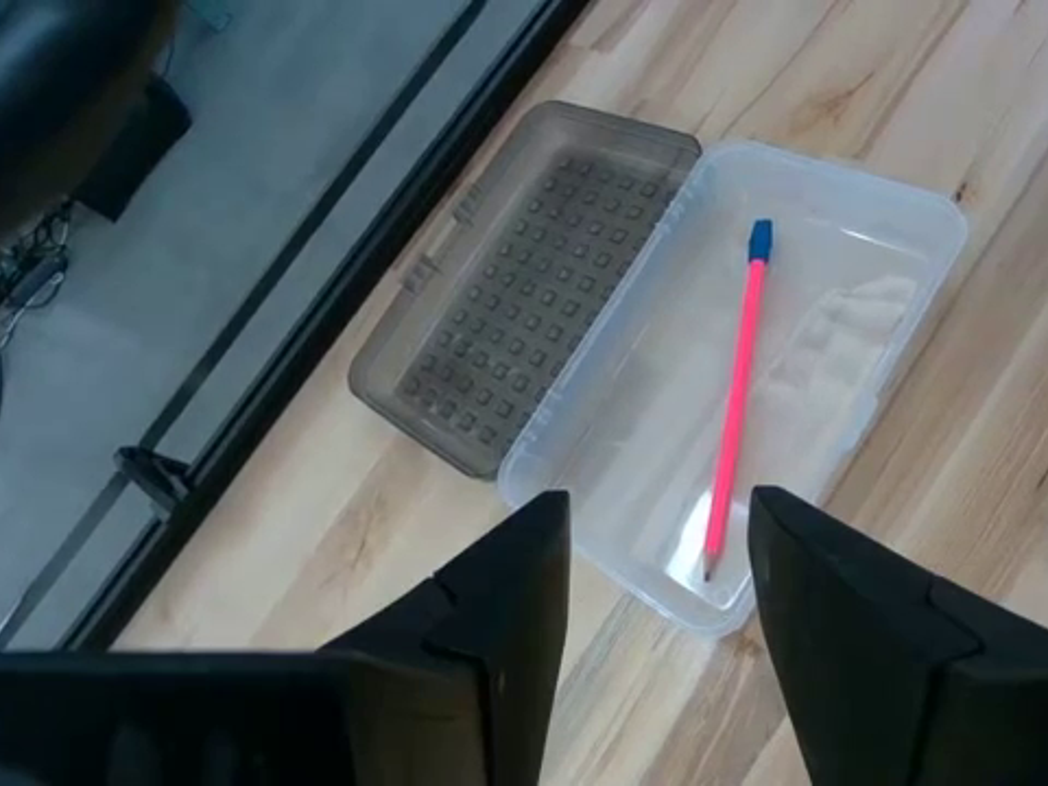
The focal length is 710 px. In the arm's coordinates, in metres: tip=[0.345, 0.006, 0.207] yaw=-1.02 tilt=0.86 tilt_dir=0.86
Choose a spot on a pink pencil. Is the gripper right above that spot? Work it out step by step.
Pink pencil: pixel (760, 239)
Going straight down, the gripper lands at: (804, 661)
Gap right in the picture ≈ 0.006 m (measured in the arm's xy plane; from this camera angle, the point appears left of the landing spot)
Gap up in the picture ≈ 0.199 m
Picture right, in the arm's axes = (cos(yaw), sin(yaw)) = (cos(-1.02), sin(-1.02)) = (0.523, -0.852)
Picture up, in the arm's axes = (-sin(yaw), cos(yaw)) = (0.852, 0.523)
Move = gap right · picture right + gap up · picture up = 0.006 · (0.523, -0.852) + 0.199 · (0.852, 0.523) = (0.173, 0.099) m
Target = tip + move = (0.345, 0.006) + (0.173, 0.099) = (0.518, 0.105) m
Length of the move = √(0.173² + 0.099²) = 0.199 m
Lined up (within 0.02 m)? 0.199 ≥ 0.02, so no
